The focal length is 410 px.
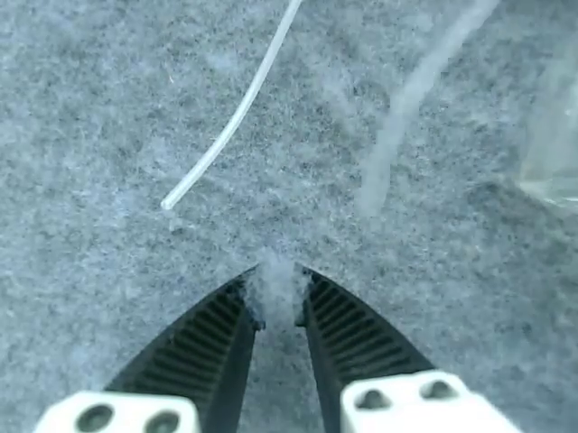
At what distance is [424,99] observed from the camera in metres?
0.14

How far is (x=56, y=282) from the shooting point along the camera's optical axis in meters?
0.14

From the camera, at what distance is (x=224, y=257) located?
13.8 cm

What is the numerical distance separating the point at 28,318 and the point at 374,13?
158mm

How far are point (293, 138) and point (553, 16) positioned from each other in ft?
0.31

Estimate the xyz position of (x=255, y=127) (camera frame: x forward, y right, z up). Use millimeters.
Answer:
(139, -11, 30)

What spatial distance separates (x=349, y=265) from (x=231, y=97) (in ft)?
0.23

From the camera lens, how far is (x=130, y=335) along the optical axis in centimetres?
13.8

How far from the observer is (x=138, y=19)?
0.476ft

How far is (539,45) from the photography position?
0.440 feet

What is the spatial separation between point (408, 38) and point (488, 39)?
0.03 meters

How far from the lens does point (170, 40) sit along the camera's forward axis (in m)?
0.14

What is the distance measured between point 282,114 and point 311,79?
0.01m

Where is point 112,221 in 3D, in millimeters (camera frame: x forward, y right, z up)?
(141, -60, -2)

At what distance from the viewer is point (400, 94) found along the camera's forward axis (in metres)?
0.14

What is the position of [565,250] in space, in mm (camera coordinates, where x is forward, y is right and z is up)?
(130, 89, -11)

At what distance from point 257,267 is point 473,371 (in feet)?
0.25

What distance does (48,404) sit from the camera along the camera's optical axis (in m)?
0.14
